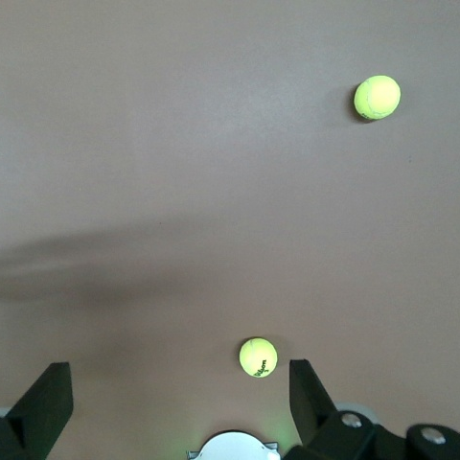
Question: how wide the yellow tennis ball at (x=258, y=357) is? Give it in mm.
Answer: 65

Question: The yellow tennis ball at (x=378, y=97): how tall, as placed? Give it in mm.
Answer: 55

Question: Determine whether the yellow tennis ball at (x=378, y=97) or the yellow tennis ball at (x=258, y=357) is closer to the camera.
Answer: yellow tennis ball at (x=378, y=97)

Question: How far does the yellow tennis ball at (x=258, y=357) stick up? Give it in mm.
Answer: 56

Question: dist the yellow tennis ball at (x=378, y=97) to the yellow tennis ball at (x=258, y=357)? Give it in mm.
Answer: 470

